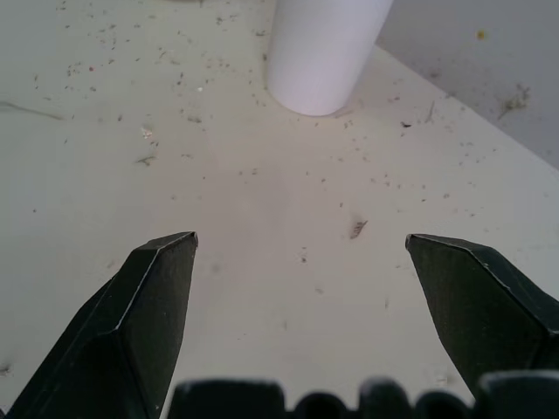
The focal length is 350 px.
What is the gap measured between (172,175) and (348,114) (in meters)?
0.159

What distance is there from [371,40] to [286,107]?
82 millimetres

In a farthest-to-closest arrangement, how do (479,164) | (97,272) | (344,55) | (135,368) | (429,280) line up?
1. (479,164)
2. (344,55)
3. (97,272)
4. (429,280)
5. (135,368)

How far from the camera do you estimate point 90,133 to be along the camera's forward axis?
0.235 m

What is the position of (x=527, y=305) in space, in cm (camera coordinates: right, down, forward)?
(4.6, 1.8, 6.3)

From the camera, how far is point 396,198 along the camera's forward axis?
0.857 ft

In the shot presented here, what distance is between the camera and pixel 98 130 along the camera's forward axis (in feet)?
0.781

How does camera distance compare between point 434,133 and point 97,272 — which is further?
point 434,133

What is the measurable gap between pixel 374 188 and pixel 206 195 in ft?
0.409

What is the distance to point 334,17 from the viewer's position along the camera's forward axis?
0.708 feet

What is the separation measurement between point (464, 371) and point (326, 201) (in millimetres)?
175

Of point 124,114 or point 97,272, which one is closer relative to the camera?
point 97,272

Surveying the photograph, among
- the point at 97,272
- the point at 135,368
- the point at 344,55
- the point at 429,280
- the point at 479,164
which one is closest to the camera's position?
the point at 135,368

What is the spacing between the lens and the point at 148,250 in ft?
0.256

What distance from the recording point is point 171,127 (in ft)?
0.828

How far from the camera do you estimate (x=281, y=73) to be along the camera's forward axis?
268 millimetres

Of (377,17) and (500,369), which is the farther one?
(377,17)

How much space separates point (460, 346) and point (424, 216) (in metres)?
0.193

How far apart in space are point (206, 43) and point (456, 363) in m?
0.311

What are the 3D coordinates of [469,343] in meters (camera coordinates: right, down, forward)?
(0.043, 0.030, 0.076)

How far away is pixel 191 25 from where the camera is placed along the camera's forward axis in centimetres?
31.6

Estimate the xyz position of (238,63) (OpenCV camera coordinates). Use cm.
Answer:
(-3.3, -12.7, 30.3)

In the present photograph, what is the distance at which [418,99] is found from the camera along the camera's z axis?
1.086 ft
